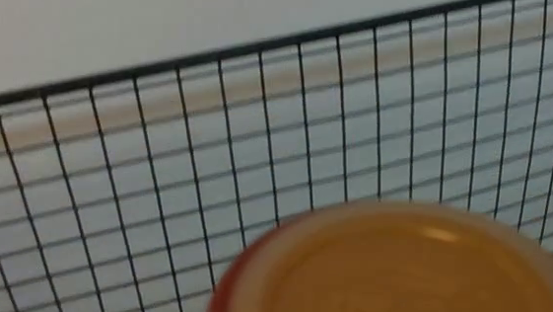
how far away is the surface at (282, 78) from the camera in this shot
In centimeters, please. No need to be exact. Answer: The surface at (282, 78) sits about 35 centimeters away.
Can you tell how far the surface at (213, 5) is from the camera? In centimeters, please. No need to be exact. Answer: Estimated at 32 centimeters.
please estimate depth for the surface at (289, 188)
In centimeters, please. No need to be exact. Answer: Estimated at 38 centimeters.
What's the depth of the surface at (27, 159) in this frame? In centimeters, please. No need to be exact. Answer: 33 centimeters from the camera.
